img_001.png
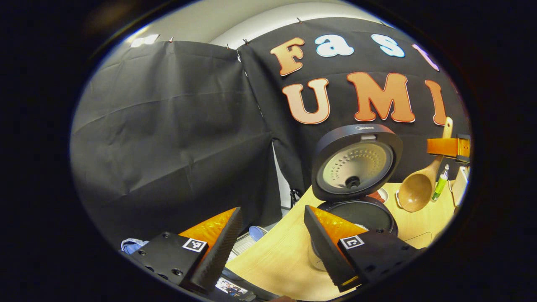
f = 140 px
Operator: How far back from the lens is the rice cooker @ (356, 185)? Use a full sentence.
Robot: Seen from the camera, the rice cooker @ (356, 185) lies at a depth of 29.6 cm.
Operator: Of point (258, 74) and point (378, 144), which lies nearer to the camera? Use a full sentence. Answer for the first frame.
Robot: Between point (258, 74) and point (378, 144), the one closer to the camera is point (378, 144).
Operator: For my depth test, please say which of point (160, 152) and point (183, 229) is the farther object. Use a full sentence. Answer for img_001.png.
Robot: Depth comparison of point (160, 152) and point (183, 229): the farther is point (183, 229).
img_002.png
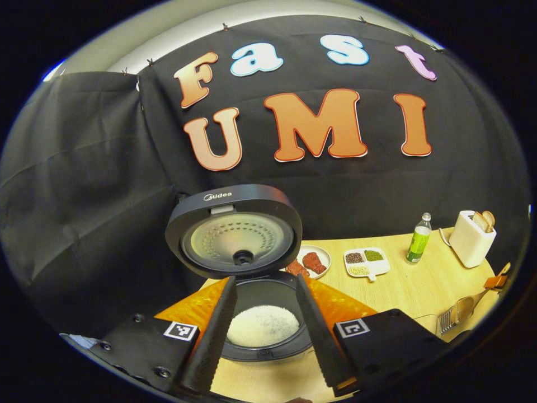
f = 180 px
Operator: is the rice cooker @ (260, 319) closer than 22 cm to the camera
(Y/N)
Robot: N
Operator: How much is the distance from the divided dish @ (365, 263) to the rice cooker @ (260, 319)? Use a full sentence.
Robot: The rice cooker @ (260, 319) lies at a distance from the divided dish @ (365, 263) of about 41.1 cm.
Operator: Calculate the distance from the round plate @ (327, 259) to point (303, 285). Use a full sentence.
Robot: The straight-line distance between the round plate @ (327, 259) and point (303, 285) is 54.9 cm.
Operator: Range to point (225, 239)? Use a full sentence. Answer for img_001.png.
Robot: From where the picture was taken, point (225, 239) is about 8.1 cm away.
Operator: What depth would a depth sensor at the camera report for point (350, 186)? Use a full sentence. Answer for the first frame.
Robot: The range from the camera to point (350, 186) is 30.7 cm.
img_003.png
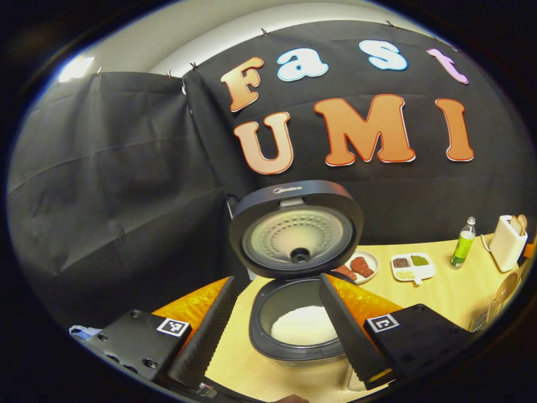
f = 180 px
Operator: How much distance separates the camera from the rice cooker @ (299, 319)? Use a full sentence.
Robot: The distance between the lens and the rice cooker @ (299, 319) is 34.9 cm.
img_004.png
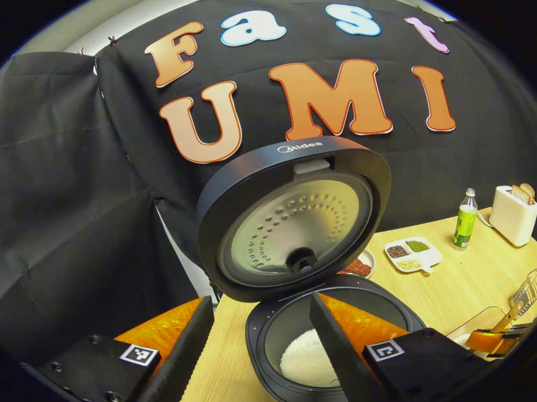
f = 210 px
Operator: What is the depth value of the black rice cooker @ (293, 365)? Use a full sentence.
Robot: The z-distance from the camera to the black rice cooker @ (293, 365) is 24.8 cm.
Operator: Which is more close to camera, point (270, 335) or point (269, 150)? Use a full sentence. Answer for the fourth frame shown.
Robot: Between point (270, 335) and point (269, 150), the lens is nearest to point (269, 150).
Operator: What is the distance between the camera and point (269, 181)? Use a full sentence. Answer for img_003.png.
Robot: Point (269, 181) lies at roughly 88.4 cm from the camera.
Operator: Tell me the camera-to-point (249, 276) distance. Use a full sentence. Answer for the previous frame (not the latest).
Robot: The camera sees point (249, 276) at a depth of 132.4 cm.
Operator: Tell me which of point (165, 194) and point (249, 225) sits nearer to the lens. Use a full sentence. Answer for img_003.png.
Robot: The nearer to the camera, of point (165, 194) and point (249, 225), is point (249, 225).
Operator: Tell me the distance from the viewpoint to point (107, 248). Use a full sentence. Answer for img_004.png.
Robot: Seen from the camera, point (107, 248) lies at a depth of 54.8 cm.
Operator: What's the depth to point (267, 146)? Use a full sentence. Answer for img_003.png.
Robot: The z-distance from the camera to point (267, 146) is 81.9 cm.
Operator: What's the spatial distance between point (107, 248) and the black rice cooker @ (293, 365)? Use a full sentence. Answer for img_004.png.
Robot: Point (107, 248) and the black rice cooker @ (293, 365) are 68.6 cm apart.
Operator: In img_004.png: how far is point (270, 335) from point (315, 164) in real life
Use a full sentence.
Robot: The 3D distance between point (315, 164) and point (270, 335) comes to 27.6 cm.
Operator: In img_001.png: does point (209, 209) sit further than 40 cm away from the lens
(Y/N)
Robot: Y
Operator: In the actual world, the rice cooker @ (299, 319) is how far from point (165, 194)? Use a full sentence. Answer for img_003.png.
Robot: Measured point to point, the rice cooker @ (299, 319) and point (165, 194) are 76.9 cm apart.
